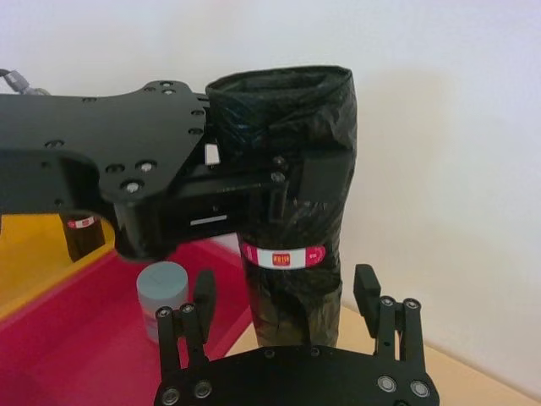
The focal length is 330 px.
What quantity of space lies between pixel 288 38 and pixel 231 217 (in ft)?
0.64

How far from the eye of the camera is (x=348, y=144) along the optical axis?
0.410ft

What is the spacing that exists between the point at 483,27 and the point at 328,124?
0.16 metres

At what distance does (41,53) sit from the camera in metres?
0.44

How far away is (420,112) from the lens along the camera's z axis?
0.23 metres

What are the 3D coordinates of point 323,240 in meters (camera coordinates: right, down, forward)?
(0.020, 0.015, 0.129)

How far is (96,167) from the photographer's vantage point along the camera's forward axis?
108 mm

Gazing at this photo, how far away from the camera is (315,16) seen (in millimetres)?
240

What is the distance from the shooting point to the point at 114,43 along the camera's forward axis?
0.36 meters

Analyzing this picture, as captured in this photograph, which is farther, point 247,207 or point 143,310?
point 143,310

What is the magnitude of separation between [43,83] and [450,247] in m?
0.55

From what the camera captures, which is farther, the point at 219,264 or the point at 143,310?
the point at 219,264

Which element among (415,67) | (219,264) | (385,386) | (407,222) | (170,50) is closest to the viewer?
(385,386)

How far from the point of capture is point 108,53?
376 millimetres

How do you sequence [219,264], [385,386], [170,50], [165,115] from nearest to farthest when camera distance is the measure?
[385,386] < [165,115] < [170,50] < [219,264]

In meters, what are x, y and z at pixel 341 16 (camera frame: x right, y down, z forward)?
(0.049, -0.131, 0.231)

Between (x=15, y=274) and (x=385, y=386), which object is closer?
(x=385, y=386)

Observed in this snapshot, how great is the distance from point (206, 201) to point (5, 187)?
73mm

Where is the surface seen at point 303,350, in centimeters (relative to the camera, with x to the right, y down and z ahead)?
(0.9, 4.3, 9.7)

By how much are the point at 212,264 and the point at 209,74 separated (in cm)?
21.4

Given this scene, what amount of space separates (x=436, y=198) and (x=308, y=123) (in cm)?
19.5

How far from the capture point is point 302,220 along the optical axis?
0.394 ft

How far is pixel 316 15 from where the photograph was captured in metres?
0.24
